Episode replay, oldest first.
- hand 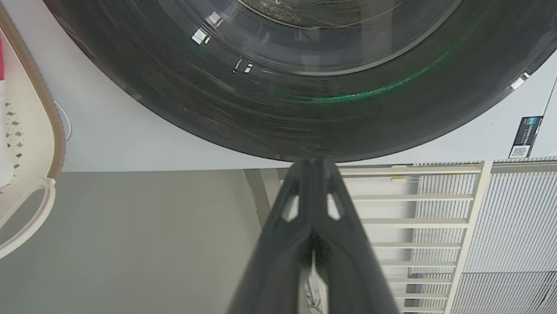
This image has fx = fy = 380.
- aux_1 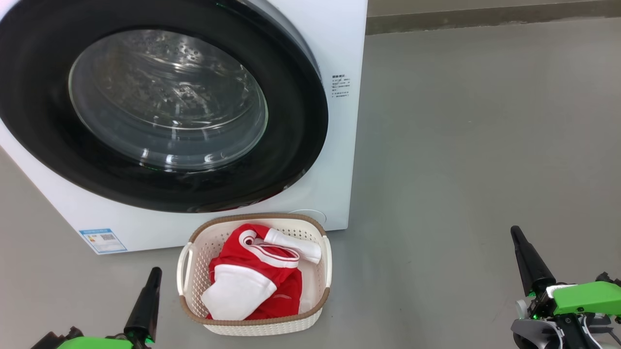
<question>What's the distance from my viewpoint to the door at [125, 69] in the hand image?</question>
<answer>37.0cm</answer>
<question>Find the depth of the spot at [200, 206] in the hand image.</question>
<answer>121.9cm</answer>
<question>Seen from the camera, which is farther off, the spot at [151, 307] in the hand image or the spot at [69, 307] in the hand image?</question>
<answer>The spot at [151, 307] in the hand image</answer>
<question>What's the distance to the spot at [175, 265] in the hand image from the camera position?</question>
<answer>106.3cm</answer>
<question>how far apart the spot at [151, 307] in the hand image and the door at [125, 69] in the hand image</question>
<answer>74.2cm</answer>
